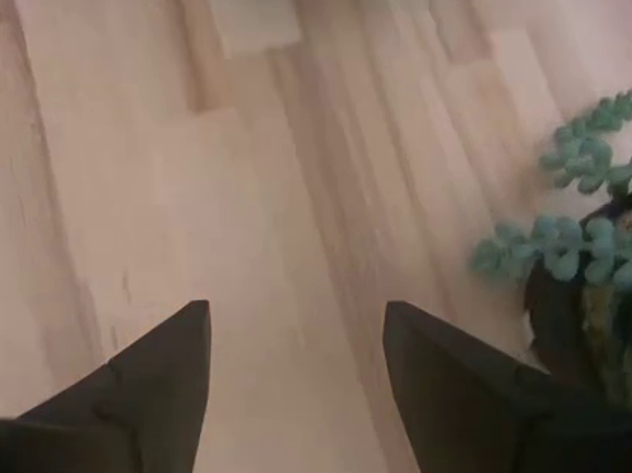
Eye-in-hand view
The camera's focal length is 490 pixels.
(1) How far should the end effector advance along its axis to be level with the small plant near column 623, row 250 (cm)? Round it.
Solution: roughly 6 cm
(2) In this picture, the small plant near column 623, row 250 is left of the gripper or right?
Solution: right
